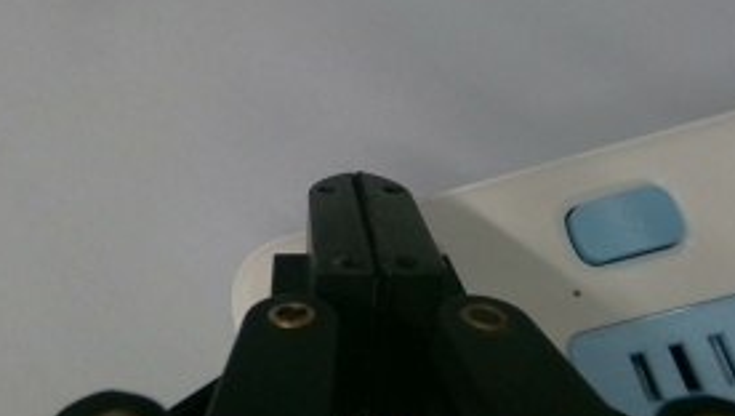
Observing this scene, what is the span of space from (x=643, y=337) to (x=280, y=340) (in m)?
0.067

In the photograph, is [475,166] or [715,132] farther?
[475,166]

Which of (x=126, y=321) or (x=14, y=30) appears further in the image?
(x=14, y=30)

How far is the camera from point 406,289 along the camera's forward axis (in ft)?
0.249

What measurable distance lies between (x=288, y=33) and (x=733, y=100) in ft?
0.356

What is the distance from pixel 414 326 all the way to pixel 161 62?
0.394 ft

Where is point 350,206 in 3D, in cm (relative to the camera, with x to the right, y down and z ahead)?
(-0.3, 0.0, 9.1)

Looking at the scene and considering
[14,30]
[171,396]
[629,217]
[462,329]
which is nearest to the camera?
[462,329]

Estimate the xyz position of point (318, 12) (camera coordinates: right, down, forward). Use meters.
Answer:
(-0.014, -0.055, 0.159)

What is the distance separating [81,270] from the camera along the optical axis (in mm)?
146

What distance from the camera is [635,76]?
145 millimetres

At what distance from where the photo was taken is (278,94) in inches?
6.05

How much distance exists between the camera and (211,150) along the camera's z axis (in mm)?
151

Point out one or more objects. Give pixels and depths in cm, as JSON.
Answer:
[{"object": "blue button", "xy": [621, 220], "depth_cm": 11.0}]

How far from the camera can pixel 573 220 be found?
111mm

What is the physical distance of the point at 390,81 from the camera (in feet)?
0.496

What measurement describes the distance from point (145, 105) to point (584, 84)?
0.115 metres

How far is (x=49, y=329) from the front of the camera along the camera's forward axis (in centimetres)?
14.2
